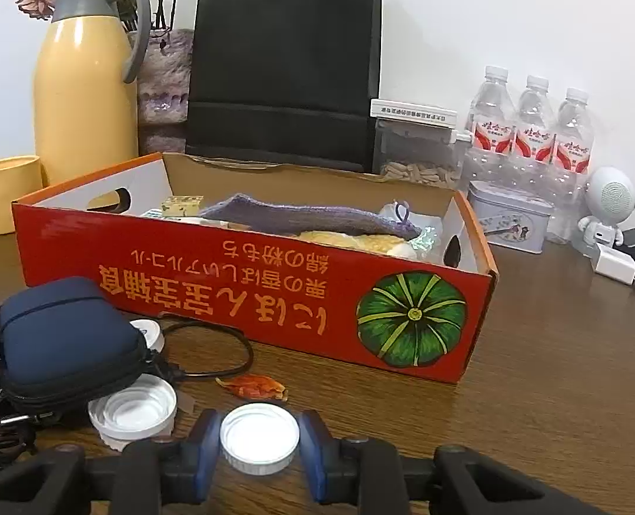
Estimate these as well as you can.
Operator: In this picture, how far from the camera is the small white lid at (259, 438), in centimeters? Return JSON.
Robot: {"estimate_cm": 12.4}
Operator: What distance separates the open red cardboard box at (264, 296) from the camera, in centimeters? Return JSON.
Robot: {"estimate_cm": 25.0}
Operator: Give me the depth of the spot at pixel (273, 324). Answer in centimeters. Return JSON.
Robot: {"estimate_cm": 25.5}
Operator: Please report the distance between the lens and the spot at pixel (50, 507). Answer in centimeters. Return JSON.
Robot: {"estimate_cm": 5.4}
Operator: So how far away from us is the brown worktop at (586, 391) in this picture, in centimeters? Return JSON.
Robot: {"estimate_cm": 25.2}
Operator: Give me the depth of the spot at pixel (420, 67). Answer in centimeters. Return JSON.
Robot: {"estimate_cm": 60.5}
